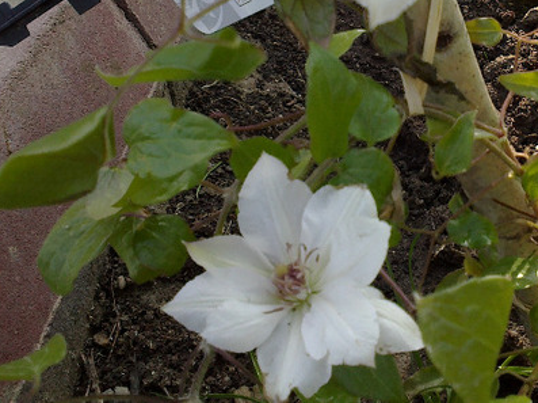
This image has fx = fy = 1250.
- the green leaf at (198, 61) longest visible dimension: 6.4 centimetres
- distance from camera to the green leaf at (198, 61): 49.8 centimetres
